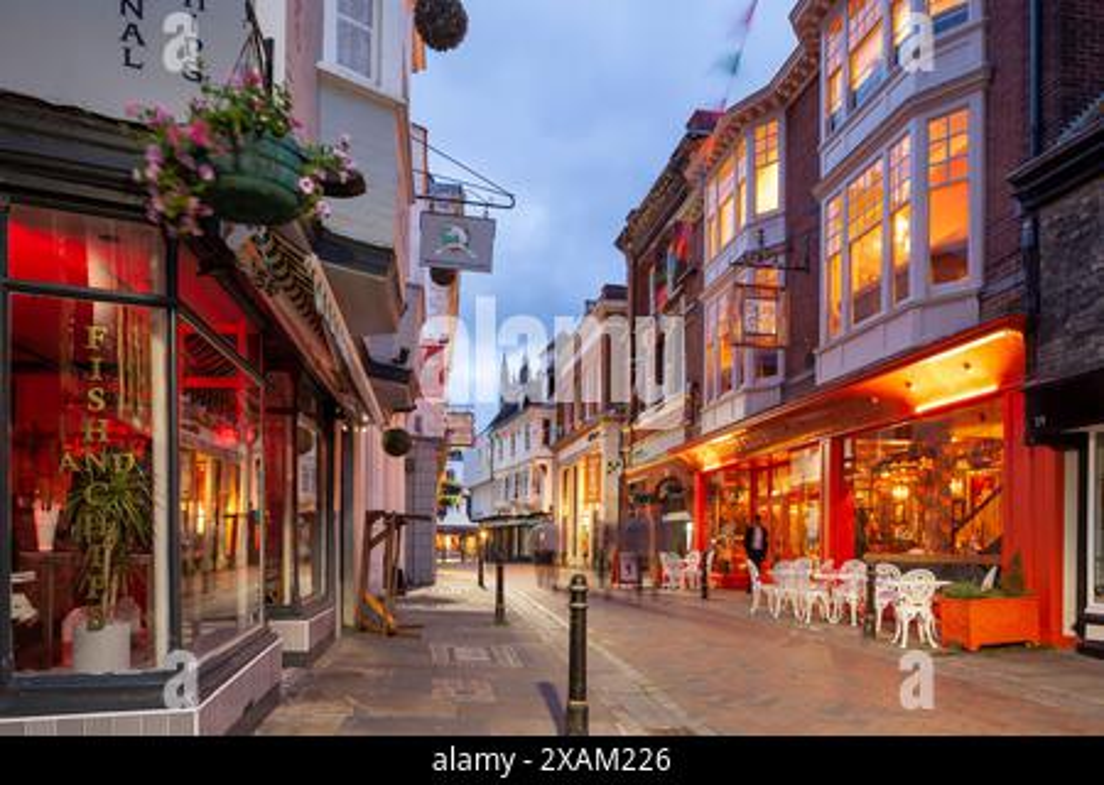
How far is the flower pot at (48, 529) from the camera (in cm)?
589.5
